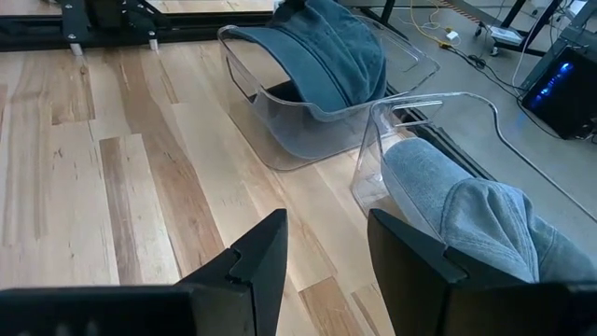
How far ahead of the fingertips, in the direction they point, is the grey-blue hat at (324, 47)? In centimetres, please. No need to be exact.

approx. 29 centimetres

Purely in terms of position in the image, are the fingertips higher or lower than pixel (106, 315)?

higher

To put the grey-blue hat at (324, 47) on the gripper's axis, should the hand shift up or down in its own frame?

up

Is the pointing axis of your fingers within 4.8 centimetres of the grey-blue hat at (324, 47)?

no

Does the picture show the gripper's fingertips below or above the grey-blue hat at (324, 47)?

below

